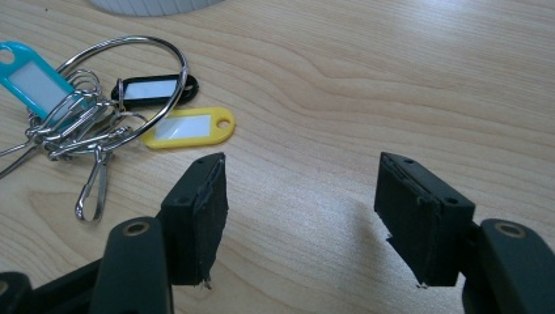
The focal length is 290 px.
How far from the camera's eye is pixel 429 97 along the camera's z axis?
0.146 meters

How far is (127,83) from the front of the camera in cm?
16.0

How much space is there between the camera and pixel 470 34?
0.164 meters

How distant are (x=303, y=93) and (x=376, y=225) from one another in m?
0.077

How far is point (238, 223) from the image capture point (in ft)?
0.400

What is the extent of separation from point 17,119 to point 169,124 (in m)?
0.091

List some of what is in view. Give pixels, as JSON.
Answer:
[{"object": "key ring", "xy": [123, 84]}]

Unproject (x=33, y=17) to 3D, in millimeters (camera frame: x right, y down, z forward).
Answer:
(-175, -100, 203)

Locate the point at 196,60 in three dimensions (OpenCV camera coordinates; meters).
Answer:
(-0.048, -0.058, 0.170)

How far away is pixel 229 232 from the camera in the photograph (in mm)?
120

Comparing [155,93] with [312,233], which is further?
[155,93]

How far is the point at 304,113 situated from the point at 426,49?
83mm

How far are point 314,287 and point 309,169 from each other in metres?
0.050

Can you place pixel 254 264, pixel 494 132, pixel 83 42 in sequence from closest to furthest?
pixel 254 264 → pixel 494 132 → pixel 83 42

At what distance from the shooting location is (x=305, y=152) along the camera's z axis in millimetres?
136

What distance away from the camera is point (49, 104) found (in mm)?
142

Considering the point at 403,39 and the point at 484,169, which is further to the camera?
the point at 403,39

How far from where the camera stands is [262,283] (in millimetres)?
110
